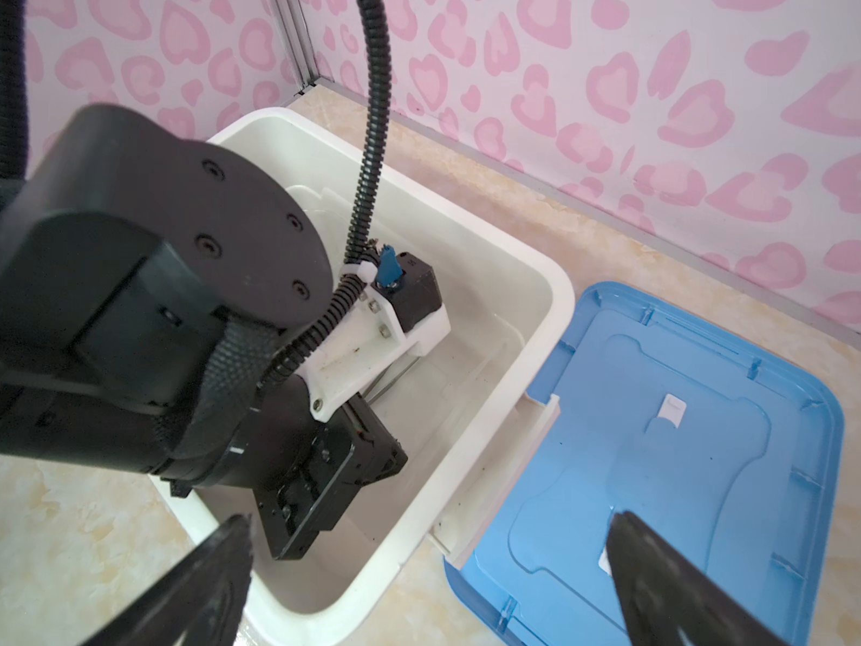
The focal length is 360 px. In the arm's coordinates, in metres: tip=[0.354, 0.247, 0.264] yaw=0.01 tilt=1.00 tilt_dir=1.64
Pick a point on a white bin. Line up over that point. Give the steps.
White bin: at (303, 621)
Going straight down, the gripper lands at: (440, 541)
Gap right in the image ≈ -0.059 m
Gap up in the image ≈ -0.027 m
Image right, in the arm's axes = (cos(yaw), sin(yaw)) = (cos(0.01), sin(0.01)) = (1.000, 0.010)
Image up, in the arm's axes = (-sin(yaw), cos(yaw)) = (-0.010, 1.000)
Move = gap right * image right + gap up * image up = -0.059 * (1.000, 0.010) + (-0.027) * (-0.010, 1.000) = (-0.059, -0.028) m
New position = tip + move = (0.354, 0.247) + (-0.059, -0.028) = (0.295, 0.219) m
Distance to move = sqrt((-0.059)^2 + (-0.028)^2) = 0.065 m
Already lined up (within 0.02 m)? 0.065 >= 0.02, so no
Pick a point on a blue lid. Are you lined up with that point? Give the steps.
Blue lid: at (725, 479)
Going straight down, the gripper lands at: (440, 541)
Gap right in the image ≈ 0.243 m
Gap up in the image ≈ 0.046 m
Image right, in the arm's axes = (cos(yaw), sin(yaw)) = (cos(0.01), sin(0.01)) = (1.000, 0.010)
Image up, in the arm's axes = (-sin(yaw), cos(yaw)) = (-0.010, 1.000)
Move = gap right * image right + gap up * image up = 0.243 * (1.000, 0.010) + 0.046 * (-0.010, 1.000) = (0.243, 0.048) m
New position = tip + move = (0.354, 0.247) + (0.243, 0.048) = (0.597, 0.295) m
Distance to move = sqrt(0.243^2 + 0.048^2) = 0.248 m
Lined up (within 0.02 m)? 0.248 >= 0.02, so no
